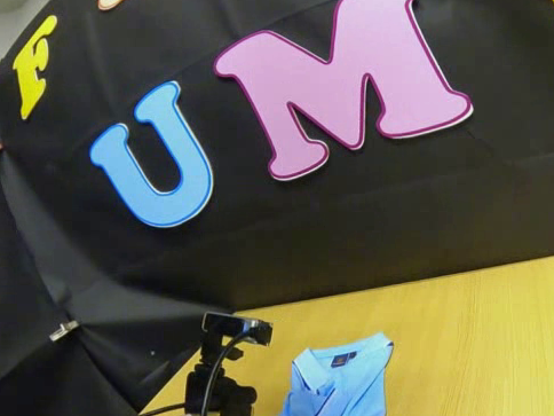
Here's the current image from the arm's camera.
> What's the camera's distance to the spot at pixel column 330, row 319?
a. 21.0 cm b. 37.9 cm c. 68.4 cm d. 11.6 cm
c
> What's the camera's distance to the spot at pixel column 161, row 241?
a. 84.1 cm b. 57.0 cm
a
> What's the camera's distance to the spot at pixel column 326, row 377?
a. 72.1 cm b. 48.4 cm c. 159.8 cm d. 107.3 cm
b
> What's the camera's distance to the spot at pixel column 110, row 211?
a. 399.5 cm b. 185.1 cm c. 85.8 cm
c
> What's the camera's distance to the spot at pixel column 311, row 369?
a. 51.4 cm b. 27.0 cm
a
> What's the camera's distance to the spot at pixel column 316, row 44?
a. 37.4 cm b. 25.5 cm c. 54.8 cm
c
